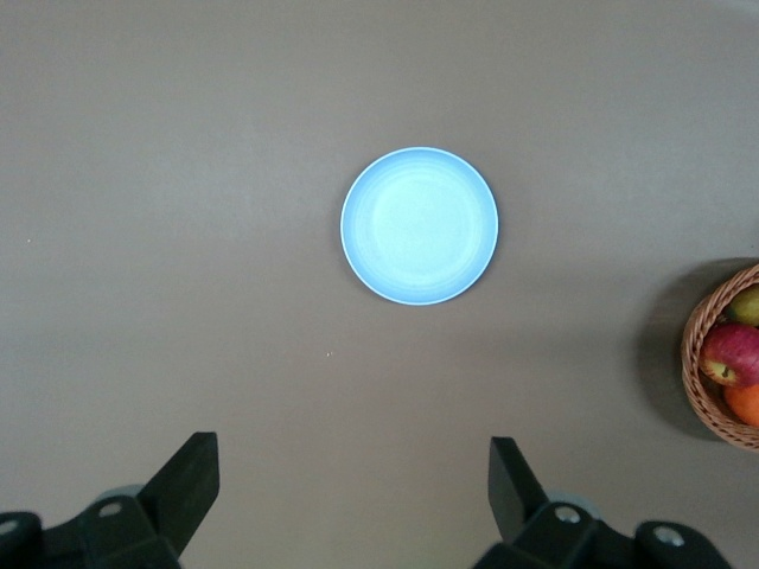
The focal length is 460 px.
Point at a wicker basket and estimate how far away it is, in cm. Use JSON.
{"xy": [705, 394], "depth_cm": 55.6}
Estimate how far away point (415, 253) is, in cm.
60.3
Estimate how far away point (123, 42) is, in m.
0.593
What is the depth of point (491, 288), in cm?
61.1
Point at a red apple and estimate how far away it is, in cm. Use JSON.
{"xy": [728, 360], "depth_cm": 52.3}
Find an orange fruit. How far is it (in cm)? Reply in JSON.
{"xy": [741, 400], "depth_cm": 54.9}
